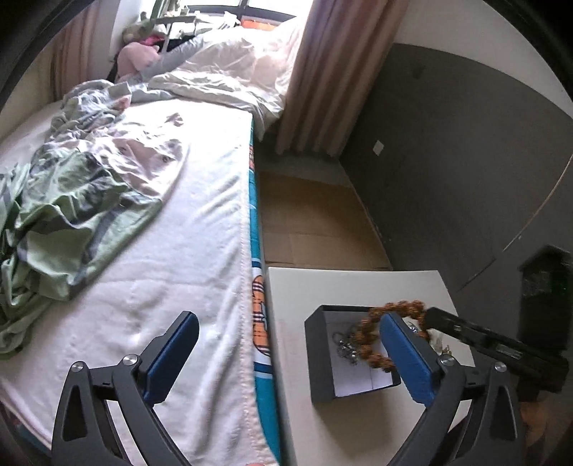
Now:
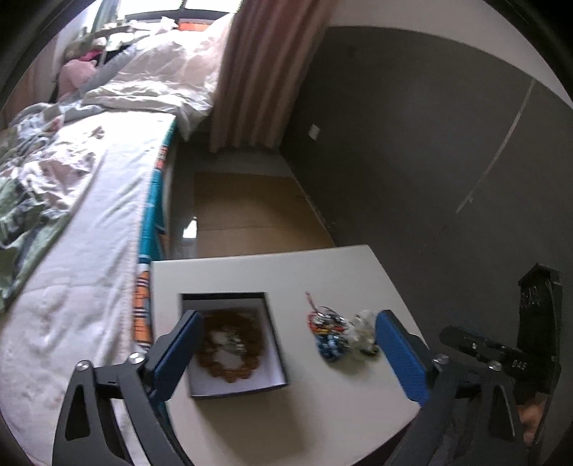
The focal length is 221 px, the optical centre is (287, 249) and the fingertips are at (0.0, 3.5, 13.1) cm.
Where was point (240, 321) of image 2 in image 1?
[353, 331]
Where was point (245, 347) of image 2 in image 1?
[357, 354]
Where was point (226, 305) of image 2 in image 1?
[352, 316]
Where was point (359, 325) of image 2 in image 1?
[433, 340]
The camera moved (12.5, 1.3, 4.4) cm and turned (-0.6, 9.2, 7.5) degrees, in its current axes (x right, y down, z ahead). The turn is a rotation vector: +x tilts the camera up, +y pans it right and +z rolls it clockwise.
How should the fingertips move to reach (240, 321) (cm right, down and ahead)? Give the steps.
Same point in image 1: (353, 331)
Lens distortion: too large to triangulate
Depth by eye: about 27.0 cm
Right of the camera: about -6.1 cm
Down from the camera: about 9.3 cm
Offset = (right, down, depth) - fingertips = (-6.1, 9.3, 27.0) - (0.0, 3.5, 13.1) = (-6.1, 5.8, 13.9) cm
If I closed now, would that point be between the fingertips? no
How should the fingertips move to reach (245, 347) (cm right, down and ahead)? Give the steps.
Same point in image 1: (357, 354)
Lens distortion: too large to triangulate
Depth by eye: about 25.1 cm
Right of the camera: about -5.3 cm
Down from the camera: about 12.1 cm
Offset = (right, down, depth) - fingertips = (-5.3, 12.1, 25.1) - (0.0, 3.5, 13.1) = (-5.3, 8.6, 12.0) cm
If I closed now, would that point be between the fingertips? no
